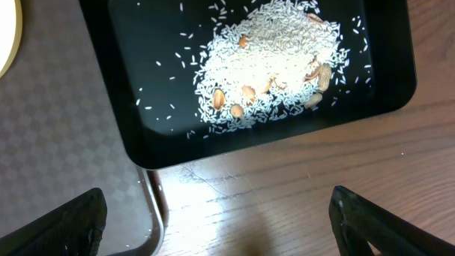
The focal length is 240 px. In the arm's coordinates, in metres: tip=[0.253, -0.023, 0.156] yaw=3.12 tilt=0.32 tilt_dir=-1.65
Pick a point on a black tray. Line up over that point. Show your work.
Black tray: pixel (134, 30)
Where the gripper would land: (210, 135)
Offset right in the picture ~ -0.077 m
Offset up in the picture ~ 0.107 m
Picture right, in the arm's axes = (cos(yaw), sin(yaw)) = (cos(3.12), sin(3.12)) = (-1.000, 0.022)
Picture up, in the arm's axes = (-sin(yaw), cos(yaw)) = (-0.022, -1.000)
Move = offset right * picture right + offset up * picture up = -0.077 * (-1.000, 0.022) + 0.107 * (-0.022, -1.000) = (0.075, -0.109) m
New position = tip + move = (0.253, -0.023) + (0.075, -0.109) = (0.328, -0.132) m
Length of the move = sqrt(0.075**2 + (-0.109)**2) = 0.132 m
Lined up before the move (within 0.02 m)? 0.132 >= 0.02, so no
